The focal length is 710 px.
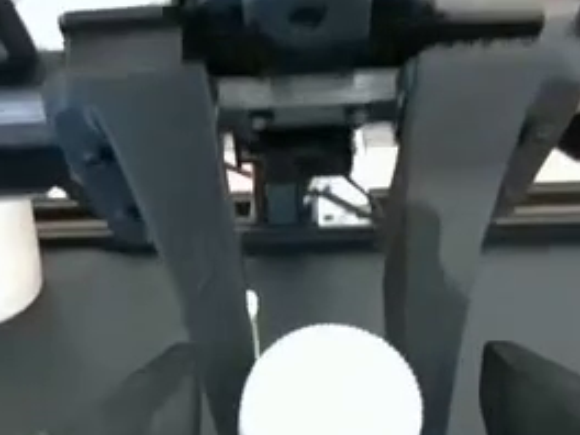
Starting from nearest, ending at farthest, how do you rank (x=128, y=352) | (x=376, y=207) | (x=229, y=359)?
(x=229, y=359)
(x=128, y=352)
(x=376, y=207)

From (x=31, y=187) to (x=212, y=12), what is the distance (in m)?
0.07

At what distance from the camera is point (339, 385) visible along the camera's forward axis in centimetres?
11.0

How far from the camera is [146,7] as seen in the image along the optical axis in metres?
0.14

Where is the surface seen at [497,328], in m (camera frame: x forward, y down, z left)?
(0.558, 0.088, -0.163)

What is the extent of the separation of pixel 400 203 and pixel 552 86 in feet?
0.11

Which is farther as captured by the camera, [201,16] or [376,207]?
[376,207]

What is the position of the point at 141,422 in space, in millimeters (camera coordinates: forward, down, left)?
(74, 22, 16)

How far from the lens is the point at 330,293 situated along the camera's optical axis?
603mm

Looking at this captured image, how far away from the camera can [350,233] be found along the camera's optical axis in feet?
2.15

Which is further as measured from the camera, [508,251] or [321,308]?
[508,251]

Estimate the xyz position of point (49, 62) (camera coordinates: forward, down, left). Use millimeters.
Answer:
(152, -33, 52)

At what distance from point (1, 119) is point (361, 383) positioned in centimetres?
9.8

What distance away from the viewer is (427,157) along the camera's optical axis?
12.8 cm

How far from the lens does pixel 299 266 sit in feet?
2.09

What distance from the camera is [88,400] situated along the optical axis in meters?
0.51

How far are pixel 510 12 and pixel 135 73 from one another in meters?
0.07

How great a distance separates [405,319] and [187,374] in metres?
0.05

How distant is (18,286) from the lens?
0.59m

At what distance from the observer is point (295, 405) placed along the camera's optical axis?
108mm

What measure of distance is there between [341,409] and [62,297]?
553mm

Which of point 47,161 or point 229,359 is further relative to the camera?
point 47,161

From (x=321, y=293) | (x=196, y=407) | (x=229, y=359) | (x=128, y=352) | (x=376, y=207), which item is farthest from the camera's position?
(x=376, y=207)
